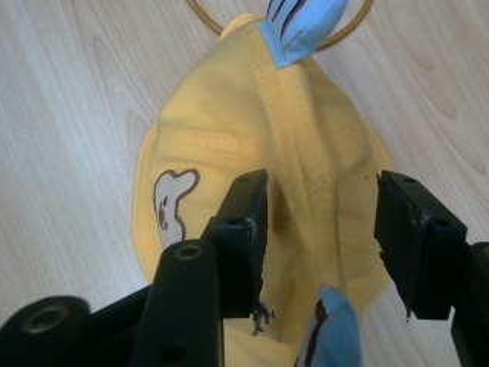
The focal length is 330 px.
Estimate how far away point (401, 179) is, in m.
0.095
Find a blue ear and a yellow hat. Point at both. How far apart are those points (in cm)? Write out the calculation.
Blue ear: at (300, 22), depth ~ 10.9 cm
Yellow hat: at (295, 112), depth ~ 9.4 cm
Gap in the image plane ~ 3.3 cm
Depth gap = 10.9 - 9.4 = 1.5 cm
Straight-line distance = sqrt(gap in the image plane**2 + depth gap**2) = sqrt(3.3**2 + 1.5**2) = 3.6 cm
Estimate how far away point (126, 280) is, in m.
0.218
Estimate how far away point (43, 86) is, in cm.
22.6
